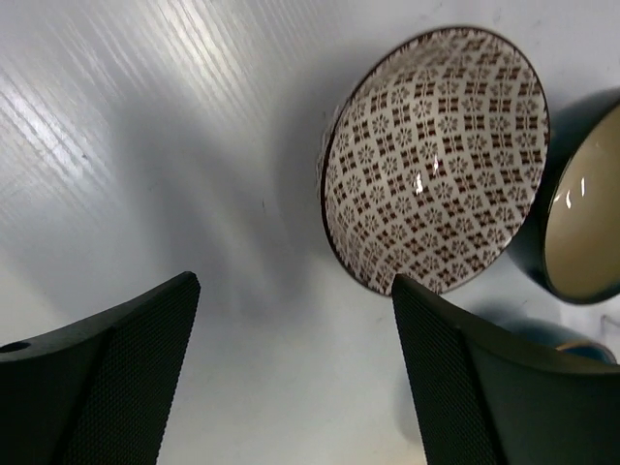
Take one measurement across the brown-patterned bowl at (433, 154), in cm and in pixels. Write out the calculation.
True size ≈ 11.4 cm
Edges: (351, 274), (518, 49)
Size in the image = sqrt((518 - 351)^2 + (274 - 49)^2) = 280 px
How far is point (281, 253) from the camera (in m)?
0.216
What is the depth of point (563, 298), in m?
0.213
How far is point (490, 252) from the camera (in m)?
0.190
